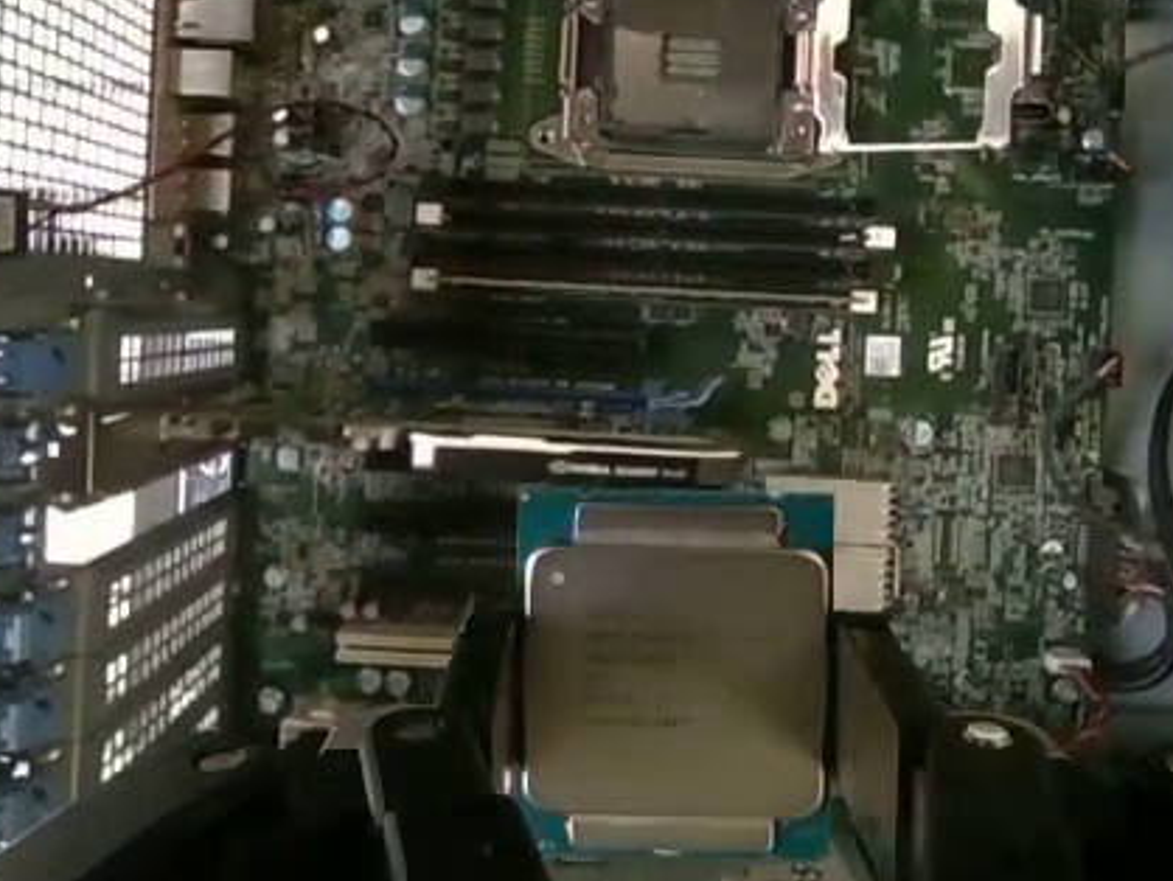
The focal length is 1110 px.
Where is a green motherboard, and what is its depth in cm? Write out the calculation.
Pixel: (688, 166)
Edges: (239, 249), (1109, 258)
Span in pixels = √((1109 − 239)² + (258 − 249)²) = 870 px
Actual span ≈ 28.9 cm
Depth = focal length × actual span ÷ span in pixels = 1110 × 28.9 ÷ 870 = 36.9 cm
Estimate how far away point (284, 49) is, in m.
0.366
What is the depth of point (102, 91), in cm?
30.0
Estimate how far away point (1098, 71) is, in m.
0.366
